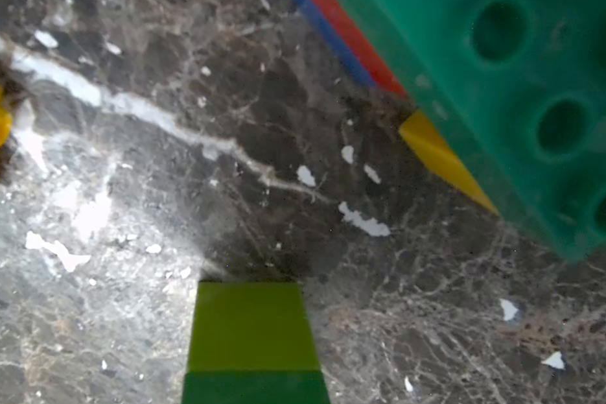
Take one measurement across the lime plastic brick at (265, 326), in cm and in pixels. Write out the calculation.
Actual size ≈ 3.1 cm
Opposite edges: (193, 327), (309, 326)
Apparent size = √((309 − 193)² + (327 − 326)²) = 116 px
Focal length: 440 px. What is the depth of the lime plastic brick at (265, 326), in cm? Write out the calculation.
Distance = focal length × actual size / apparent size = 440 × 3.1 / 116 = 11.8 cm
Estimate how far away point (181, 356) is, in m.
0.14
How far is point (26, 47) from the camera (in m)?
0.11
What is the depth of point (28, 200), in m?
0.12
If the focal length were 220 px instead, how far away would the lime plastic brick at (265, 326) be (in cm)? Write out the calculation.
Distance = focal length × actual size / apparent size = 220 × 3.1 / 116 = 5.9 cm
